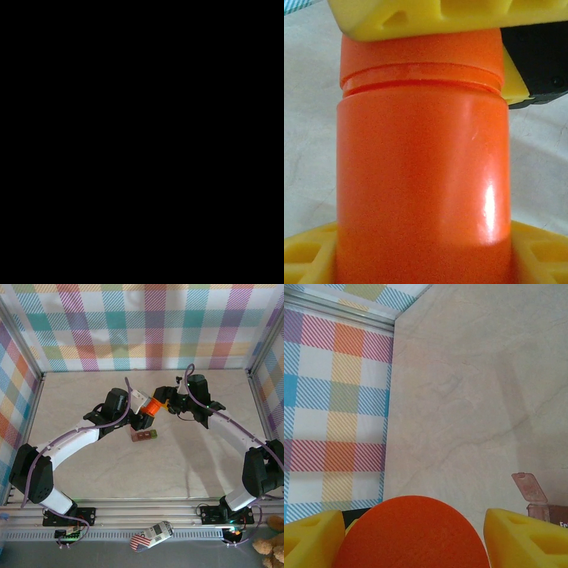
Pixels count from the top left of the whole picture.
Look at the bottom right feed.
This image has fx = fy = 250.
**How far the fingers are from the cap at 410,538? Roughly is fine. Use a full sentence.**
From the end effector fingertips to the cap at 410,538 it is 1 centimeter.

